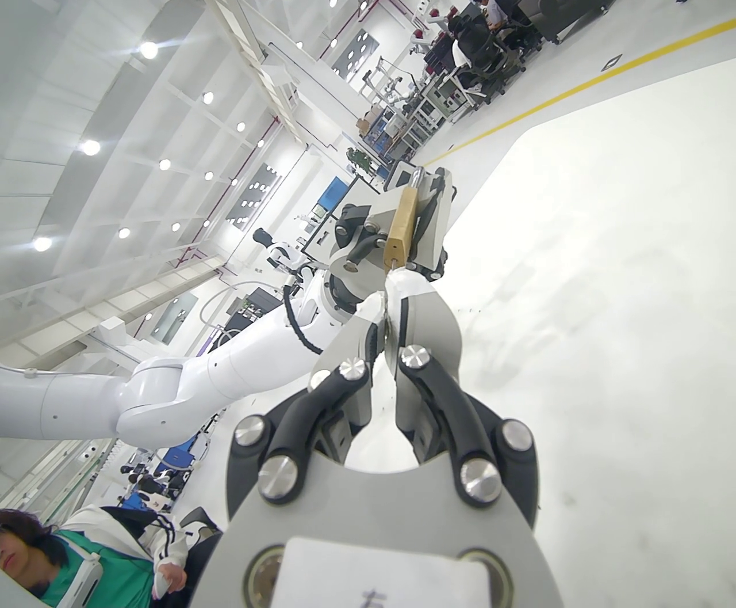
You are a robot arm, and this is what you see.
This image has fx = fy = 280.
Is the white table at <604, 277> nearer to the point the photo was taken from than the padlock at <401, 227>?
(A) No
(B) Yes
A
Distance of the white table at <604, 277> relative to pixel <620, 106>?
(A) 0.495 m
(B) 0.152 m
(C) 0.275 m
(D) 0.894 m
C
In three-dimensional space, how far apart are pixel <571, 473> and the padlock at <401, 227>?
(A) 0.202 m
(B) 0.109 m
A
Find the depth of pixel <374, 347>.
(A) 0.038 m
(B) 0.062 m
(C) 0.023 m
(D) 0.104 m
D
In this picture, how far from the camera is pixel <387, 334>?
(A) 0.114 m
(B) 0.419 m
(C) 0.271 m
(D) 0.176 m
A
